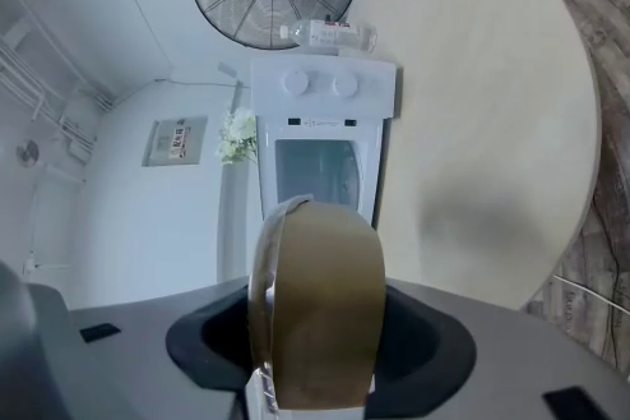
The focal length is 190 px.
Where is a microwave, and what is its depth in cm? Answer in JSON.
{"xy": [322, 129], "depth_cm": 34.2}
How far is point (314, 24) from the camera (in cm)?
35.4
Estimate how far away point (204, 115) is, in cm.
144.9
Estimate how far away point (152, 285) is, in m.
1.011
